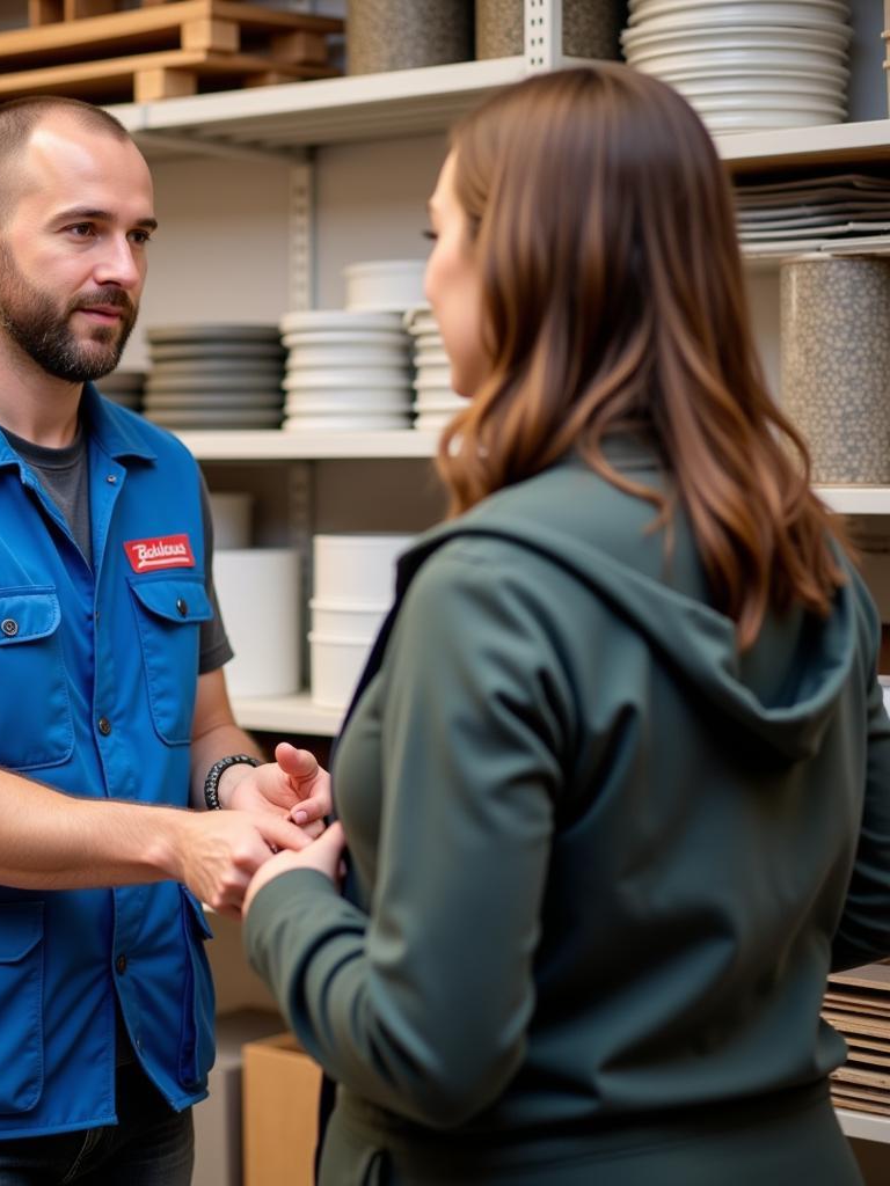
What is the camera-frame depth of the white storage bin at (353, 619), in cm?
239.5
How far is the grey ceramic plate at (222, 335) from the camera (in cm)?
251.0
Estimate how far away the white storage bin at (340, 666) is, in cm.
241.2
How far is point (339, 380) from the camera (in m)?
2.398
